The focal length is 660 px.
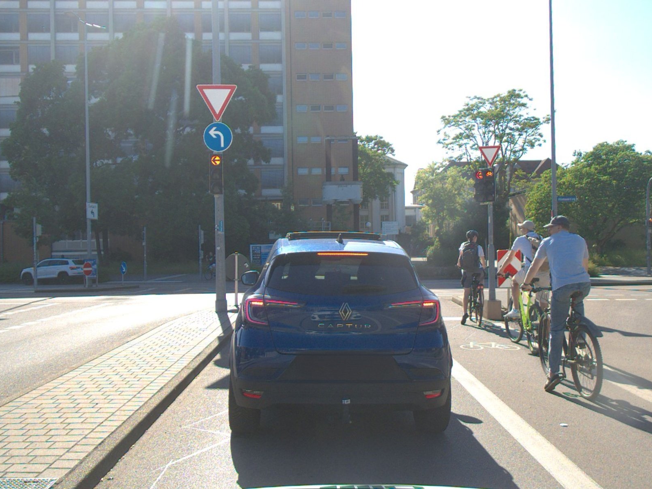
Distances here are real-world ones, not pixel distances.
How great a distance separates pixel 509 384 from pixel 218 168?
48.8m

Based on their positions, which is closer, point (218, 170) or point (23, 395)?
point (23, 395)

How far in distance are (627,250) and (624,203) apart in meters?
7.02

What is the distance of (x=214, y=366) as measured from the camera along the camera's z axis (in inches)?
324

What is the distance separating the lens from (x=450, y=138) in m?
70.1

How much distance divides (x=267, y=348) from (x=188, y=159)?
4760 cm

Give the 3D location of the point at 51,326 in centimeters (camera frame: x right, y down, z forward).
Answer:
(-551, 157, 1333)

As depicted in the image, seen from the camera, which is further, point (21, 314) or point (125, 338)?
point (21, 314)

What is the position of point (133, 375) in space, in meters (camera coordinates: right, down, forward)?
(-2.08, 1.35, 7.15)

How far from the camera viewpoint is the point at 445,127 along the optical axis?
69.4 m

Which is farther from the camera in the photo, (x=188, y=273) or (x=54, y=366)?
(x=188, y=273)

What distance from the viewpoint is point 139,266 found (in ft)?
175

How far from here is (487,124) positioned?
218 ft

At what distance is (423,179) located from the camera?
7935cm

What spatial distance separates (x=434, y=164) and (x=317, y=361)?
68610 millimetres

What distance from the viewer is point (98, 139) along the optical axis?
50391 millimetres

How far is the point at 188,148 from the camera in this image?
50.6m

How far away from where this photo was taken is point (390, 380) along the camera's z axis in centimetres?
482

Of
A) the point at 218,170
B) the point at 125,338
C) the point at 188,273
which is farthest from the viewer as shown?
the point at 218,170

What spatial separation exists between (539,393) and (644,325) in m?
6.55

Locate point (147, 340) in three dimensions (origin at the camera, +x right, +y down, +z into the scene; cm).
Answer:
(-260, 133, 964)

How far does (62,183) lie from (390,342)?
6015cm

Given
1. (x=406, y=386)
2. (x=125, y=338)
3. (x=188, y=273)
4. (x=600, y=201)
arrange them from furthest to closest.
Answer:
(x=188, y=273)
(x=600, y=201)
(x=125, y=338)
(x=406, y=386)
